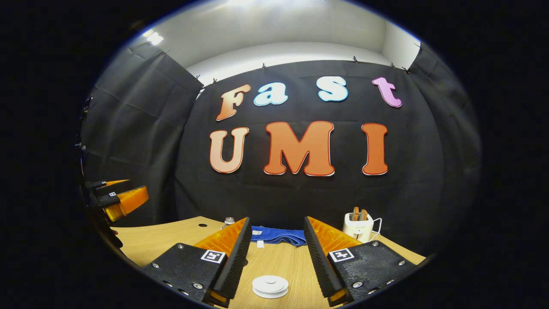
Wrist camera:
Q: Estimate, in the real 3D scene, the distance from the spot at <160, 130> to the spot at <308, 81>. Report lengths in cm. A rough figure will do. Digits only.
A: 114
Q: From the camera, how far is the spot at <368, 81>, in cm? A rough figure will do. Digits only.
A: 62
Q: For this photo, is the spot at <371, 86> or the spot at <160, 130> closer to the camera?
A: spot at <371, 86>
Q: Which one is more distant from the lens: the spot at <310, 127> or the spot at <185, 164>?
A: spot at <185, 164>
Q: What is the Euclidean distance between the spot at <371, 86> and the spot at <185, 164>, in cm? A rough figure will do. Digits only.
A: 146
